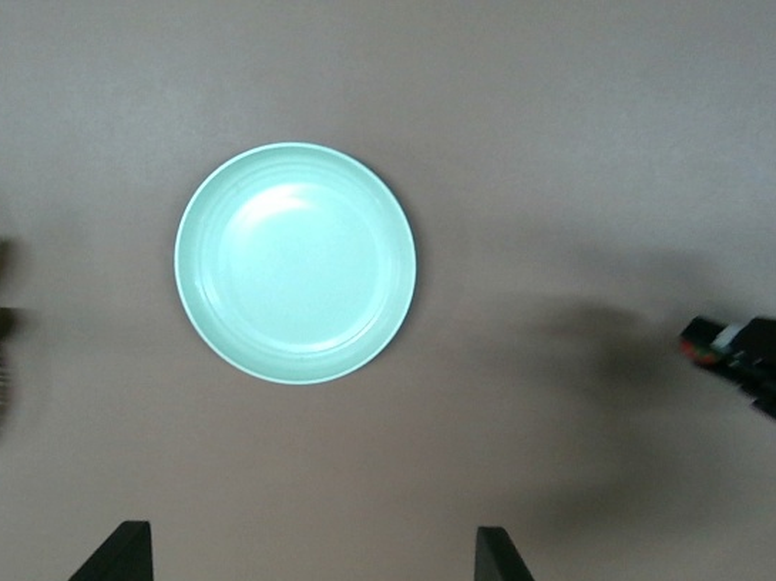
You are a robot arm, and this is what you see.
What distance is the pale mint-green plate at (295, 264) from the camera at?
473 millimetres
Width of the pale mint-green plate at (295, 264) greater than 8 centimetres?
yes
